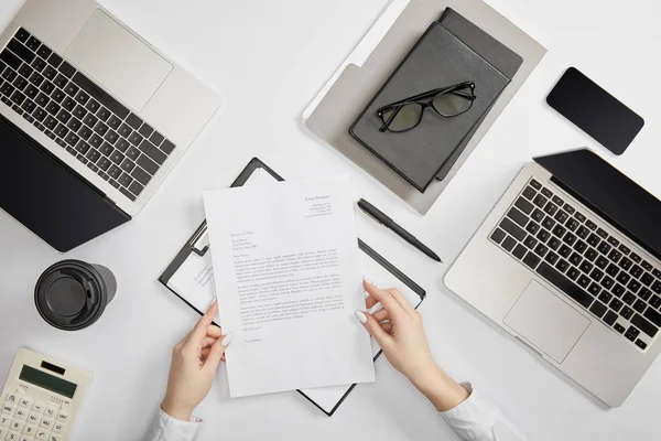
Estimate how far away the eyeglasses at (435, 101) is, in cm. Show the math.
Edges: (380, 120), (475, 92)
Real size parallel to the image plane ≈ 16.7 cm
Size in the image = √((475 - 380)² + (120 - 92)²) = 99 px
Focal length ≈ 500 px
Distance from the camera = focal length × real size / size in the image = 500 × 16.7 / 99 = 84.3 cm
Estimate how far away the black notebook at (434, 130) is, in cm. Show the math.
Edges: (470, 49), (383, 161)
Real size parallel to the image plane ≈ 24.3 cm
Size in the image = √((470 - 383)² + (161 - 49)²) = 142 px
Distance from the camera = focal length × real size / size in the image = 500 × 24.3 / 142 = 85.6 cm
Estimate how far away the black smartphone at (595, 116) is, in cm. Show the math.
Edges: (556, 82), (633, 140)
Real size parallel to the image plane ≈ 17.5 cm
Size in the image = √((633 - 556)² + (140 - 82)²) = 96 px
Distance from the camera = focal length × real size / size in the image = 500 × 17.5 / 96 = 91.1 cm
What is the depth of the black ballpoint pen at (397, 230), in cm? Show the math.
Edges: (358, 200), (441, 262)
Real size parallel to the image plane ≈ 18.2 cm
Size in the image = √((441 - 358)² + (262 - 200)²) = 104 px
Distance from the camera = focal length × real size / size in the image = 500 × 18.2 / 104 = 87.5 cm
